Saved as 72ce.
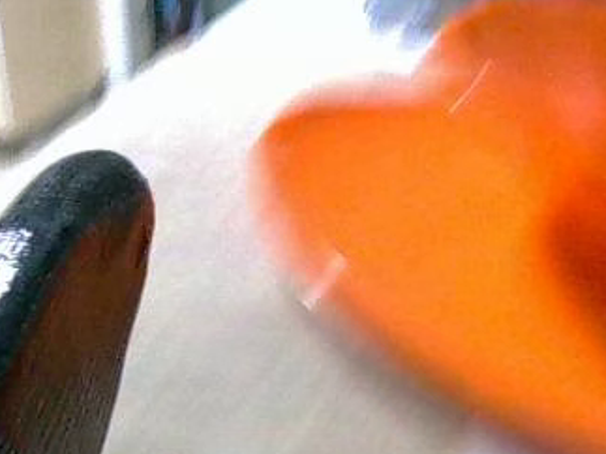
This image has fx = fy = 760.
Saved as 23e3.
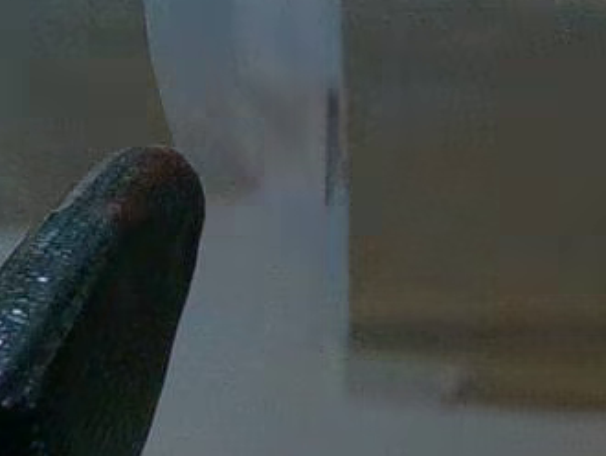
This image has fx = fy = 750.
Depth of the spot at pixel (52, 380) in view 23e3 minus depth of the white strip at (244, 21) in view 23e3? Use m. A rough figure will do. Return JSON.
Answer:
{"value_m": -0.12}
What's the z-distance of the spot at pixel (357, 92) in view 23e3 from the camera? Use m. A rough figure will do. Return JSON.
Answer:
{"value_m": 0.19}
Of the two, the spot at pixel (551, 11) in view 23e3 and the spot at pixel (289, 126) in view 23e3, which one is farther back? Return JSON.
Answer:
{"value": "spot at pixel (289, 126) in view 23e3"}
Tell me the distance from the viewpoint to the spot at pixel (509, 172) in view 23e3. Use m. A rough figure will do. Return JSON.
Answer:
{"value_m": 0.20}
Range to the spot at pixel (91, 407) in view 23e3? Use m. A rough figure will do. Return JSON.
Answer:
{"value_m": 0.07}
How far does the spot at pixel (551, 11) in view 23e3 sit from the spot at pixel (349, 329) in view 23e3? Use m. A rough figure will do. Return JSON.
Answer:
{"value_m": 0.14}
